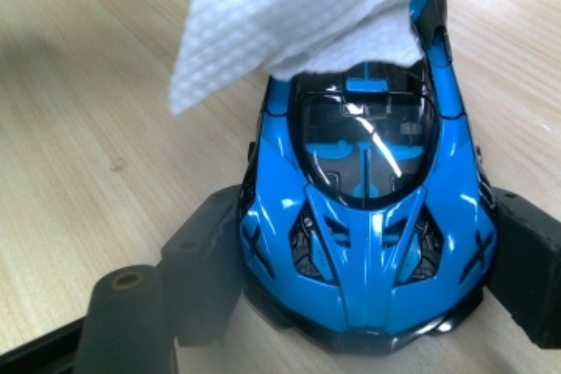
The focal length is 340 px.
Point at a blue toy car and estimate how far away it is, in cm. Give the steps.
Position in the image: (368, 204)
Edge pixels: (326, 73), (395, 348)
Span in pixels = sqrt((395 - 326)^2 + (348 - 73)^2) = 284 px
Real span: about 7.8 cm
Depth = focal length * real span / span in pixels = 340 * 7.8 / 284 = 9.3 cm
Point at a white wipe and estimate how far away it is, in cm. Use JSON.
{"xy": [295, 36], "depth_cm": 9.0}
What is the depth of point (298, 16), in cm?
8.6
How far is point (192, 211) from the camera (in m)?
0.113
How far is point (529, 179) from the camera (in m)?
0.118
